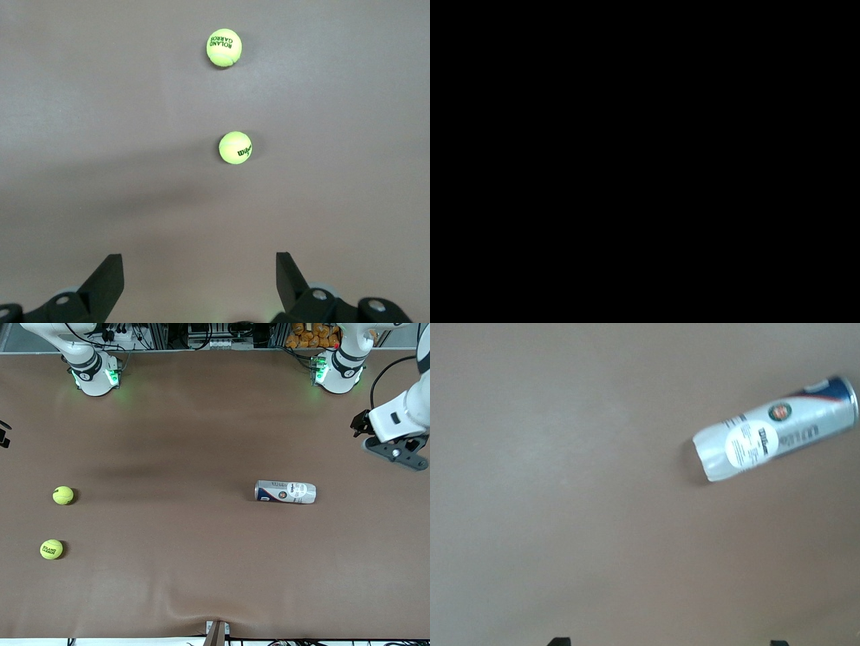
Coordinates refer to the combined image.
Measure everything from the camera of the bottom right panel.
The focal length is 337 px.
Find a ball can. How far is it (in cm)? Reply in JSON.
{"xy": [776, 428], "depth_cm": 43.1}
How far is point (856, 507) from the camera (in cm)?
54.9
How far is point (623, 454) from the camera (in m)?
0.509
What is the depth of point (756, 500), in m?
0.541
